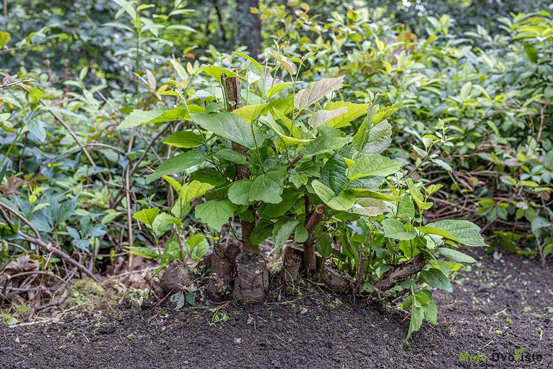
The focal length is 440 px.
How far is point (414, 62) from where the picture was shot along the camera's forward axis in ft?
8.48

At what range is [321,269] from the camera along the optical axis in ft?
4.98

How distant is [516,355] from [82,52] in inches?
197

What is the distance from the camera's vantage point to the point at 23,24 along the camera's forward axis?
13.4 feet

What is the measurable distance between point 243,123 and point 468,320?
3.90 ft

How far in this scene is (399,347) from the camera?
134 cm

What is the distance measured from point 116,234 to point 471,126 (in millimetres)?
2044

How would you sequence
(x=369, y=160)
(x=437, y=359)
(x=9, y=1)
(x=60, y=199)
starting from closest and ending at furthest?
(x=369, y=160) → (x=437, y=359) → (x=60, y=199) → (x=9, y=1)

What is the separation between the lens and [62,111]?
208cm

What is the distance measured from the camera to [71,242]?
2041mm

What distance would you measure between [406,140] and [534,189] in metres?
0.71

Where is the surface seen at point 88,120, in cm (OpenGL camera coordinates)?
(-109, 37, -254)

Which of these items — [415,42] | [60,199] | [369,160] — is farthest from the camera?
[415,42]

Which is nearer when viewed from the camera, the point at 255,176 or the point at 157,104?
the point at 255,176

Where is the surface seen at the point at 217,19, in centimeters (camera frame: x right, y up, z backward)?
(-87, 246, -651)

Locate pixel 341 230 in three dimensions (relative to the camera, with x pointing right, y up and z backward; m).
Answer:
(0.22, -0.15, -1.45)

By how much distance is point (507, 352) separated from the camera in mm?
1379

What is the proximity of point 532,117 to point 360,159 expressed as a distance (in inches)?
78.1

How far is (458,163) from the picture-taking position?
2607 millimetres

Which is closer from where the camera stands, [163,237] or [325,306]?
[325,306]

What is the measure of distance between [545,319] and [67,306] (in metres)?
1.90

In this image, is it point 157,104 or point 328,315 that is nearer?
point 328,315

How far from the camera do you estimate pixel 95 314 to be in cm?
158
